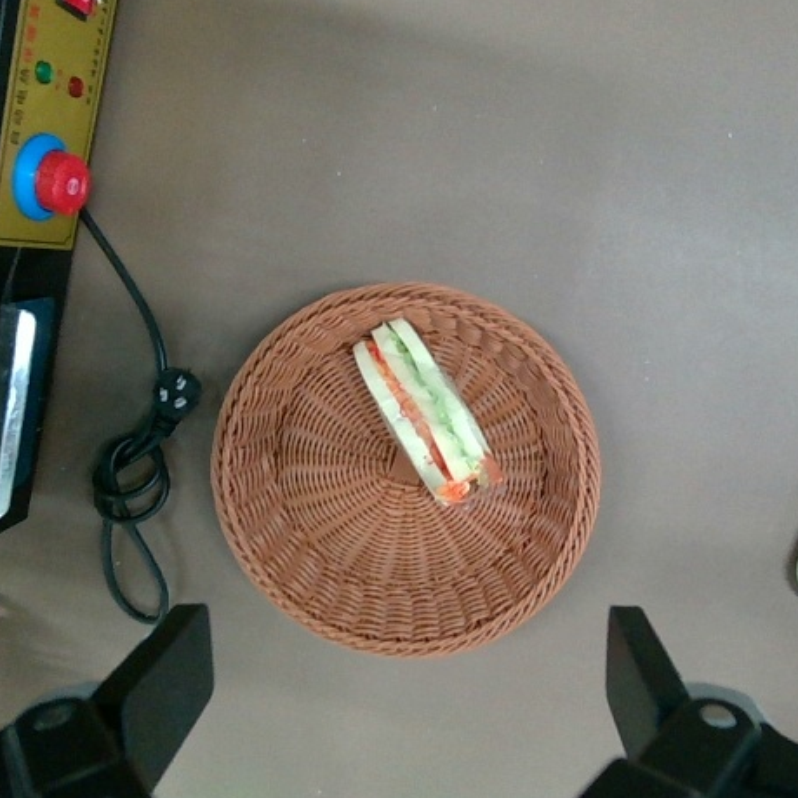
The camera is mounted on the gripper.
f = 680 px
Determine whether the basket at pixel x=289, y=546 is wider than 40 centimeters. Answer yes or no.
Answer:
no
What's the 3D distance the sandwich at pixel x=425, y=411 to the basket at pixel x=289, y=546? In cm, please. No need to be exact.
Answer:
~19 centimeters
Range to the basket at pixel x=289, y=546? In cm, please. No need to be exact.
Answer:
~56 centimeters
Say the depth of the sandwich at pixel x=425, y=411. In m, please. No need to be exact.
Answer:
~0.46 meters
